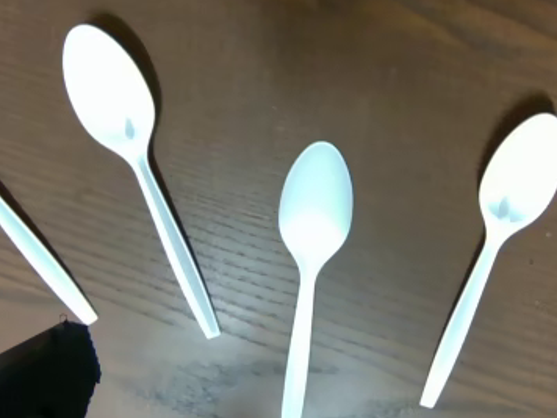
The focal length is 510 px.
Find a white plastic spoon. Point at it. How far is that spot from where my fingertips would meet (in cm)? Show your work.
Where the fingertips would meet: at (320, 352), depth ≈ 9.5 cm
White plastic spoon: at (105, 82), depth ≈ 24.1 cm
Forward = object depth − fingertip depth = 24.1 − 9.5 = 14.6 cm
Right of the fingertips ≈ -10.4 cm
Down from the fingertips ≈ -7.7 cm
Total distance = √(forward² + right² + down²) = √(14.6² + (-10.4)² + (-7.7)²) = 19.5 cm
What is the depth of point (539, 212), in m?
0.257
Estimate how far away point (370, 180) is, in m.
0.263
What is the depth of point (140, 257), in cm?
26.6
